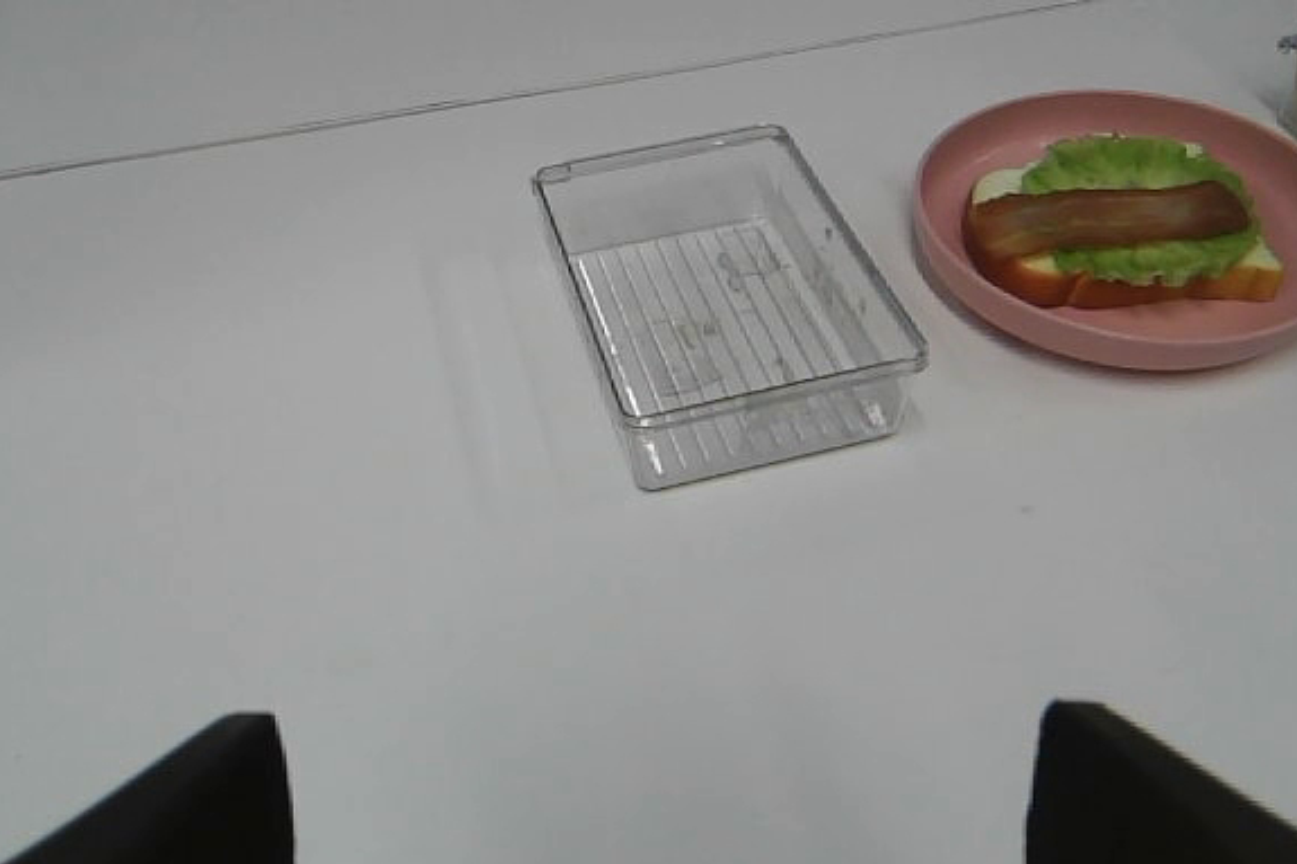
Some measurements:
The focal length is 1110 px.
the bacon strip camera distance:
54.6 centimeters
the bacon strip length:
12.7 centimeters
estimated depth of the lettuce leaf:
57.6 centimeters
